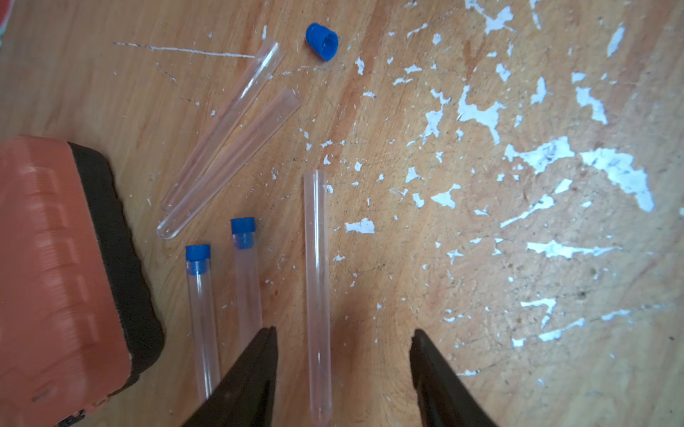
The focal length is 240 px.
Seen from the camera, to align the gripper with the test tube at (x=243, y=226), should I move the test tube right or left?
Right
Ranking the objects by how close they appear to the image's bottom edge, closest first, does the blue stopper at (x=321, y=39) rank above the test tube?
No
